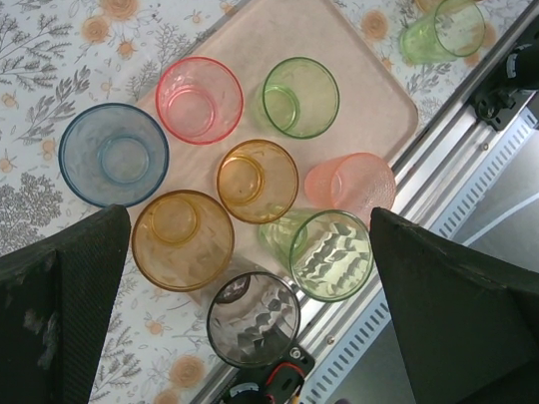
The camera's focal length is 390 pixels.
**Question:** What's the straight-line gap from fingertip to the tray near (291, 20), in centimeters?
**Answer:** 39.8

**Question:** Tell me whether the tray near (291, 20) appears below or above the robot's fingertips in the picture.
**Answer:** above

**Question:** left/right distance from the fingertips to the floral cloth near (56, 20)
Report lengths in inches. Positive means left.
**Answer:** 8.4

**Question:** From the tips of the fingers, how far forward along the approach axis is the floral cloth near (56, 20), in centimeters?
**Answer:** 31.2

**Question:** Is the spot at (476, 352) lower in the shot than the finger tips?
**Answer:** yes

